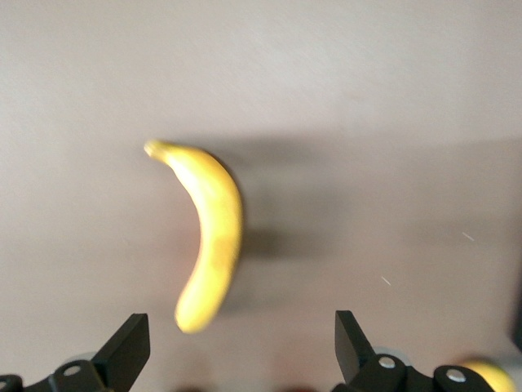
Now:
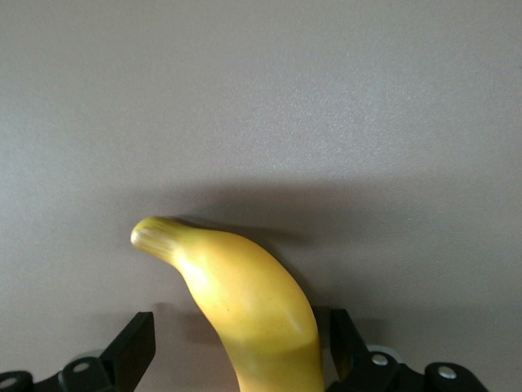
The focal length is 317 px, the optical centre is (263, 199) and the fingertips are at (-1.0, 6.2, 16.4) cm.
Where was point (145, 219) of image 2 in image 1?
[151, 140]
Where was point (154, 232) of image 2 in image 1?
[157, 147]
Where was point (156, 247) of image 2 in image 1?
[158, 155]
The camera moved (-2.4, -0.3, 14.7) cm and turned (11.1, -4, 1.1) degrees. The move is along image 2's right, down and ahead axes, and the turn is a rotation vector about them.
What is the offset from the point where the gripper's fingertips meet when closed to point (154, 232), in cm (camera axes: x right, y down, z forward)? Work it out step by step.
In image 1: (157, 147)
Lens distortion: small
Without the rotation = (157, 147) rotated by (-11.1, 4, -1.1) degrees = (182, 211)
Parallax in x = 182 - 154 = 28 px
Pixels from centre = 182 - 263 = -81 px
Depth = (focal length × move right - pixels from centre × move ahead) / parallax = (317 × (-2.4) - (-81) × 14.7) / 28 = (-760.8 - (-1190.7)) / 28 = 429.9 / 28 = 15.4 cm
Right of the camera = (x - centre x) × depth / focal length = (154 - 263) × 15.4 / 317 = -5.3 cm
Down from the camera = (y - centre y) × depth / focal length = (232 - 199) × 15.4 / 317 = 1.6 cm
Offset = (right, down, depth) - fingertips = (-5.3, 1.6, 15.4) - (-1.0, 6.2, 16.4) = (-4.3, -4.6, -1.0) cm
Between the fingers? no
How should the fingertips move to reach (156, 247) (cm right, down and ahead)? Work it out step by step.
In image 1: (158, 155)
Lens distortion: small
Without the rotation = (158, 155) rotated by (-11.1, 4, -1.1) degrees = (183, 219)
Parallax in y = 219 - 247 = -28 px
Pixels from centre = 219 - 199 = 20 px
Depth = (focal length × move down - pixels from centre × move ahead) / parallax = (317 × (-0.3) - 20 × 14.7) / (-28) = (-95.1 - 294) / (-28) = -389.1 / (-28) = 13.9 cm
Right of the camera = (x - centre x) × depth / focal length = (156 - 263) × 13.9 / 317 = -4.7 cm
Down from the camera = (y - centre y) × depth / focal length = (247 - 199) × 13.9 / 317 = 2.1 cm
Offset = (right, down, depth) - fingertips = (-4.7, 2.1, 13.9) - (-1.0, 6.2, 16.4) = (-3.7, -4.1, -2.5) cm
Between the fingers? no
